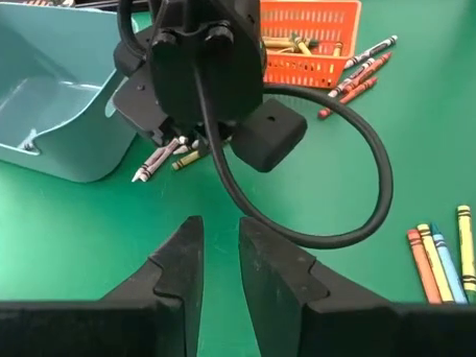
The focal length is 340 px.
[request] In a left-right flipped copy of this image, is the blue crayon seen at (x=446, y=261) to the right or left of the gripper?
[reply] Left
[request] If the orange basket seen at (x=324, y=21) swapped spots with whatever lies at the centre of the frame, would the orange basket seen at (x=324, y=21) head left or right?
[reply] Left
